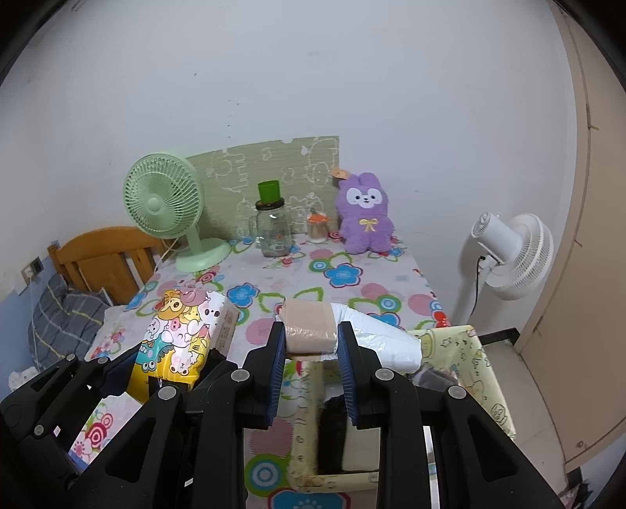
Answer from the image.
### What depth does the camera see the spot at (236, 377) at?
In this image, the depth of the spot at (236, 377) is roughly 7.6 centimeters.

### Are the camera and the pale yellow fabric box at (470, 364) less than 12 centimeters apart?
No

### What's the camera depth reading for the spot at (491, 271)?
The photo places the spot at (491, 271) at a depth of 60.3 centimeters.

